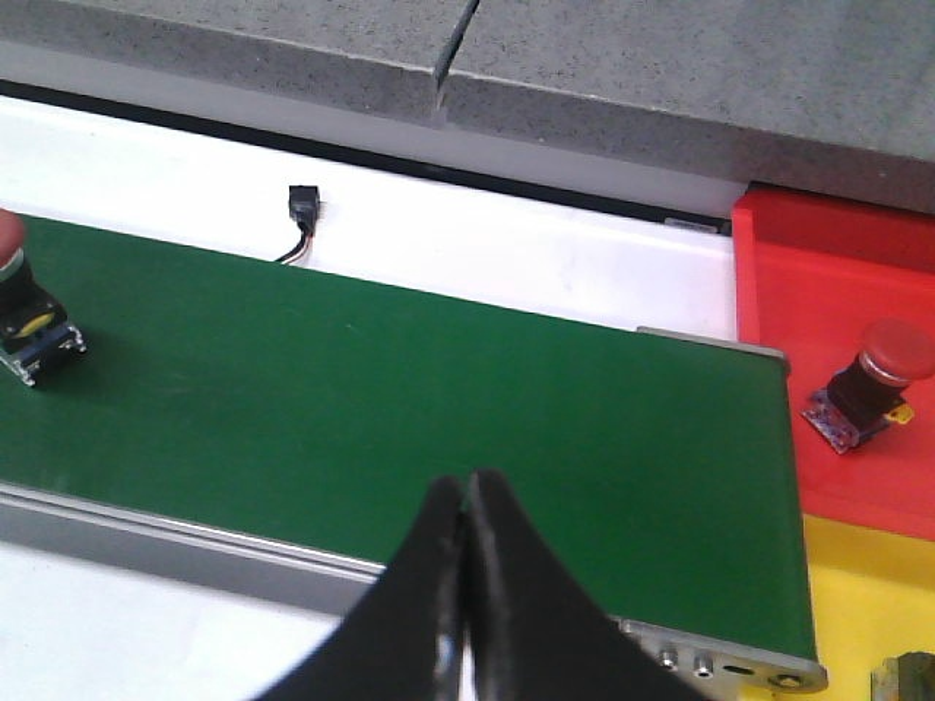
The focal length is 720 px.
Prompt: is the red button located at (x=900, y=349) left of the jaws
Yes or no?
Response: no

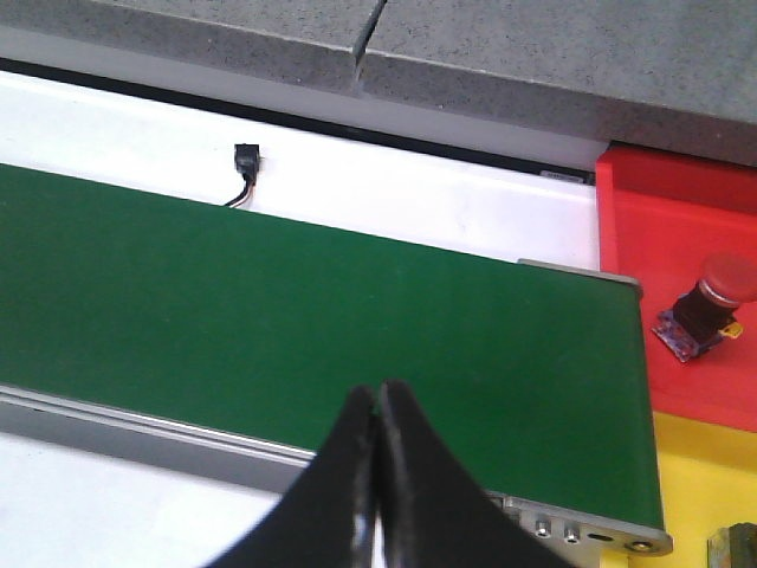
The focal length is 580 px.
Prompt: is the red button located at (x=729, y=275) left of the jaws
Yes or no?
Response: no

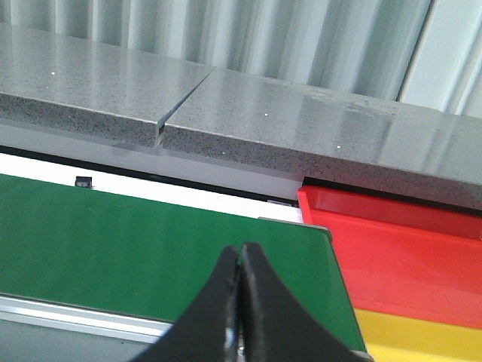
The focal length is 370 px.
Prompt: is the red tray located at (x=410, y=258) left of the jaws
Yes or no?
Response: no

